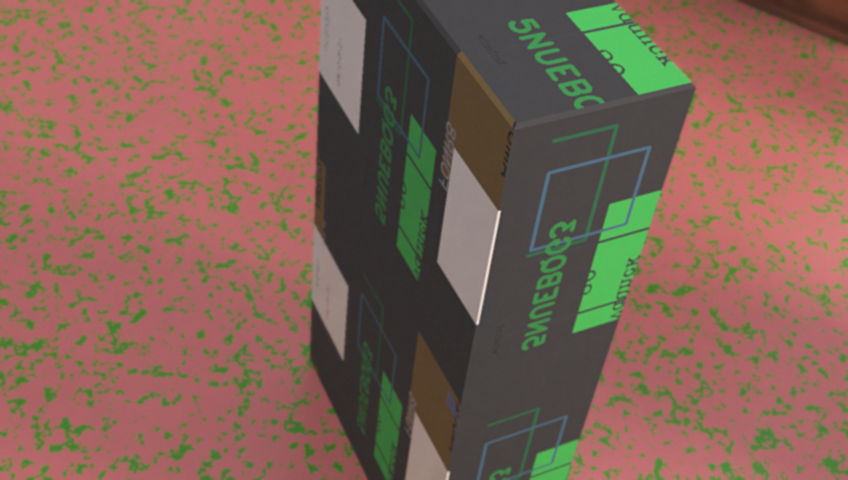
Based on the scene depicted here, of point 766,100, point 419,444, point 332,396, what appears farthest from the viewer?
point 766,100

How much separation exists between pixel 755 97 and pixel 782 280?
0.112 meters

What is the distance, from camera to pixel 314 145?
45.3 cm

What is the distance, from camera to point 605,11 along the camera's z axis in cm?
22.6

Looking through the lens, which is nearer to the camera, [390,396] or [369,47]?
[369,47]

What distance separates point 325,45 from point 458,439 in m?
0.102

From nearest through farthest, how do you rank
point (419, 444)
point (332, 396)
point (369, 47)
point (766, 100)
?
1. point (369, 47)
2. point (419, 444)
3. point (332, 396)
4. point (766, 100)

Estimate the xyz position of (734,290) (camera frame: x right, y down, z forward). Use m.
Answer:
(0.115, 0.019, 0.418)

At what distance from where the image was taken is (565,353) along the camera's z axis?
0.855 ft

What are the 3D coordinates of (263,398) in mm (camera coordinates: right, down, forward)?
(-52, 51, 365)

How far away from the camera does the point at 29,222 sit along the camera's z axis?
1.344 feet

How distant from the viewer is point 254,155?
0.446 metres

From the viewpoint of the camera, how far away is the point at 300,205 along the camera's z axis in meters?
0.429

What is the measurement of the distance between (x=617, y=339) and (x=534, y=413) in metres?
0.129

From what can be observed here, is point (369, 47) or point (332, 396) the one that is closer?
point (369, 47)

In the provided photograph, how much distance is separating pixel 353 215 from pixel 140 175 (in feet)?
0.541

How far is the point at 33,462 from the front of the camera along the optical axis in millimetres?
341

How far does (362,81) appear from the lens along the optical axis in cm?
26.4

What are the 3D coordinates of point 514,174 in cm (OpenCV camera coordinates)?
(1.7, -1.2, 20.7)

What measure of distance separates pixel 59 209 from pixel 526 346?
0.230m

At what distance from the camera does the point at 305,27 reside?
1.668ft

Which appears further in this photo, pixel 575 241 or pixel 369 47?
pixel 369 47

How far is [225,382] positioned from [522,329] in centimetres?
15.2
